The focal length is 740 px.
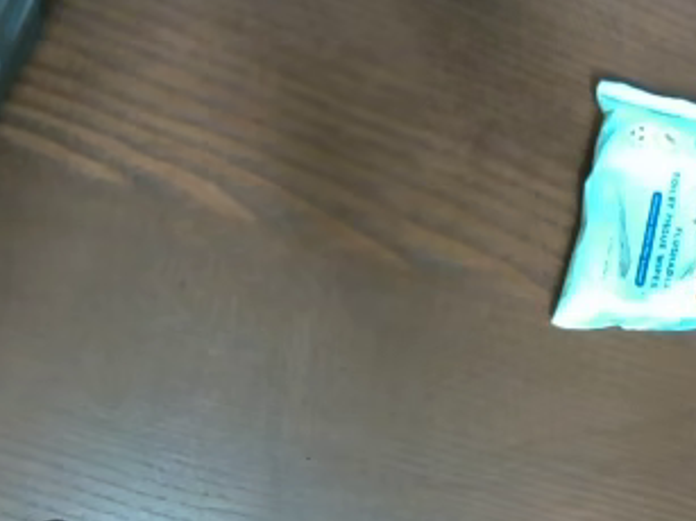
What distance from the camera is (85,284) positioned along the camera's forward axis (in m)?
0.35

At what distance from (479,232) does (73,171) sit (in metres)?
0.19

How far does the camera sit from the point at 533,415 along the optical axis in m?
0.36

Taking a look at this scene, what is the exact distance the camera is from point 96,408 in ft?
1.12

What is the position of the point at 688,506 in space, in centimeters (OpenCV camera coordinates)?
(18.0, 13.0, 36.4)

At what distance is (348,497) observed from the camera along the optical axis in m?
0.35

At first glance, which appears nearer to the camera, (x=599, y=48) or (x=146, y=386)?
(x=146, y=386)

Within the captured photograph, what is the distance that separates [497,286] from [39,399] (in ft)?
0.72

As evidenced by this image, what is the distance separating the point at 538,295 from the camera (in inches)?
14.57

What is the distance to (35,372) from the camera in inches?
13.38

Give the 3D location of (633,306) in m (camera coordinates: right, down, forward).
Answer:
(0.141, 0.023, 0.349)

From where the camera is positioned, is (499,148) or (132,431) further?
(499,148)

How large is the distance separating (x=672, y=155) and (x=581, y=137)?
5.0 centimetres

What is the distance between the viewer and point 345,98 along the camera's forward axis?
0.37 metres

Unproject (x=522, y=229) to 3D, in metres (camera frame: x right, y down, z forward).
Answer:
(0.090, -0.016, 0.374)

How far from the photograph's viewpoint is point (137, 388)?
1.126 ft

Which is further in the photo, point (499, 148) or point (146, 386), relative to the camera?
point (499, 148)

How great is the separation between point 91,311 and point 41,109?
0.10 metres

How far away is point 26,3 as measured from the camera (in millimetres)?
312

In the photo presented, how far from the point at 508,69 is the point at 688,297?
14.9cm

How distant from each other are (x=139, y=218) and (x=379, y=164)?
0.382 ft
